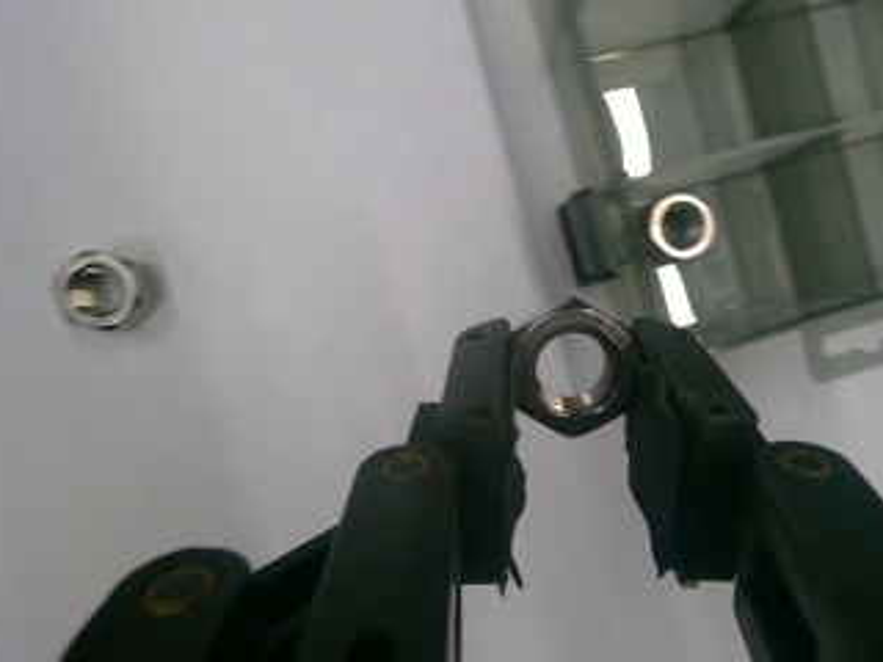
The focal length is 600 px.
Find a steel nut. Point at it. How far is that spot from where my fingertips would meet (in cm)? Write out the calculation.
Where the fingertips would meet: pixel (567, 365), depth ~ 11.2 cm
Steel nut: pixel (106, 302), depth ~ 17.3 cm
Ahead = object depth - fingertip depth = 17.3 - 11.2 = 6.1 cm
Right of the fingertips ~ -12.9 cm
Down from the fingertips ~ -1.5 cm
Total distance = sqrt(ahead**2 + right**2 + down**2) = sqrt(6.1**2 + (-12.9)**2 + (-1.5)**2) = 14.3 cm
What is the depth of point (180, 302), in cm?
17.9
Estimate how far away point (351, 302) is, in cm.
18.6
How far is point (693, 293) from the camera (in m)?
0.201
